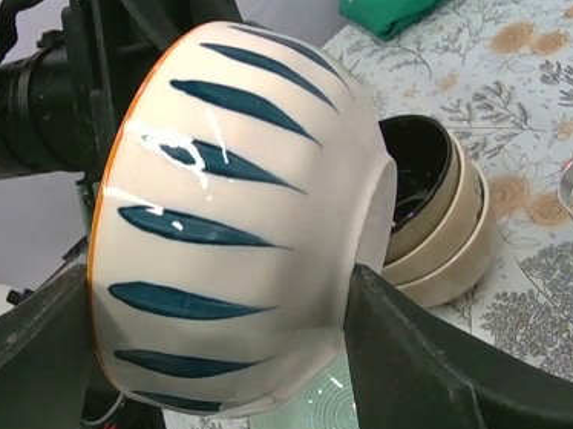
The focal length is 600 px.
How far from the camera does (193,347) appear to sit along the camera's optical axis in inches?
5.11

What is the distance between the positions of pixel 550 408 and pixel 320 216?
2.83 inches

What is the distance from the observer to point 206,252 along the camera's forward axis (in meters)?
0.12

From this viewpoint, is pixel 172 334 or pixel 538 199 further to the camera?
pixel 538 199

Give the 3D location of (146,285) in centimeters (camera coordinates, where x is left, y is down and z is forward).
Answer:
(3.0, 1.5, 12.7)

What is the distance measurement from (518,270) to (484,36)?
0.27m

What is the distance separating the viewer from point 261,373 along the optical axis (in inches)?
5.44

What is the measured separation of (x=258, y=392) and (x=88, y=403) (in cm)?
48.2

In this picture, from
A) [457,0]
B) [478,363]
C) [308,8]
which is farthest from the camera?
[308,8]

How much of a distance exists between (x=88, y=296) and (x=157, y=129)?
4.0cm

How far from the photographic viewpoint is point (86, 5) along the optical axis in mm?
215

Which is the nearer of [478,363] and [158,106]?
[478,363]

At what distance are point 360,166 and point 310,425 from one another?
0.34 metres

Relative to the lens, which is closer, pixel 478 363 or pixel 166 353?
pixel 478 363

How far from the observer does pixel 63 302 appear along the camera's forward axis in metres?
0.11

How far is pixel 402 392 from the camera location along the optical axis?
101 millimetres

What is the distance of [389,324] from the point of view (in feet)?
0.36

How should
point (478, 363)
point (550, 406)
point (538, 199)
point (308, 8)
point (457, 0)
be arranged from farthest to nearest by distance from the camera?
point (308, 8) > point (457, 0) > point (538, 199) > point (478, 363) > point (550, 406)

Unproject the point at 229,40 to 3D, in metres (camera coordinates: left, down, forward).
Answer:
(0.014, -0.042, 0.145)

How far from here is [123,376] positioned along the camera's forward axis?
14.2cm

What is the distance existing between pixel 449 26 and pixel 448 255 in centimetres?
34.6

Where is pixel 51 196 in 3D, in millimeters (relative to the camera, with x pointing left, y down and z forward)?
(318, -24, 785)

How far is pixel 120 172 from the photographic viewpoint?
12.8cm
